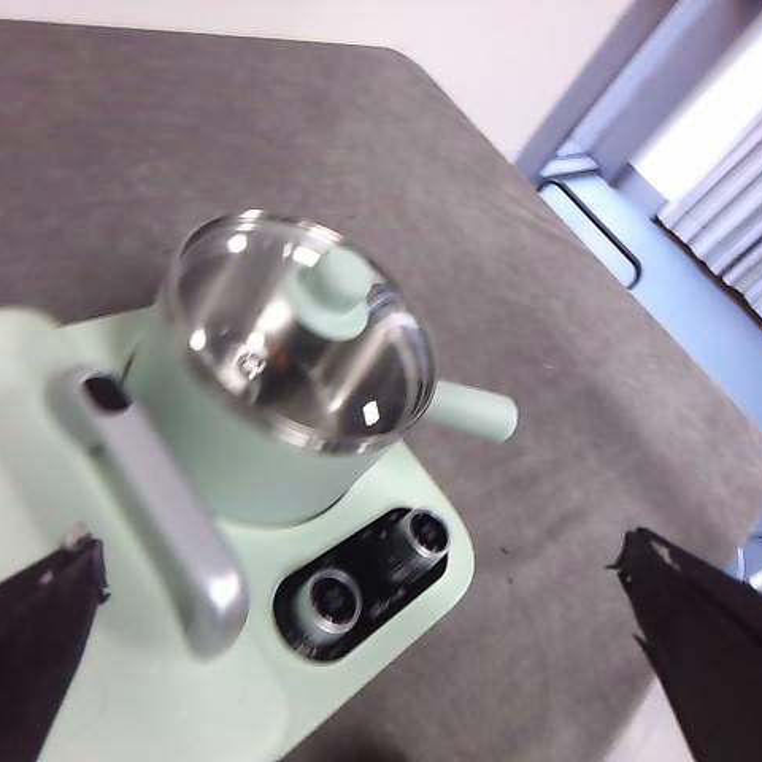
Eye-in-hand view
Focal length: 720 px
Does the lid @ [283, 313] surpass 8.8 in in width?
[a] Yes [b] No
[b]
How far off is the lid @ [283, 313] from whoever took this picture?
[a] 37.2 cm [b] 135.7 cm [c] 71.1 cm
[a]
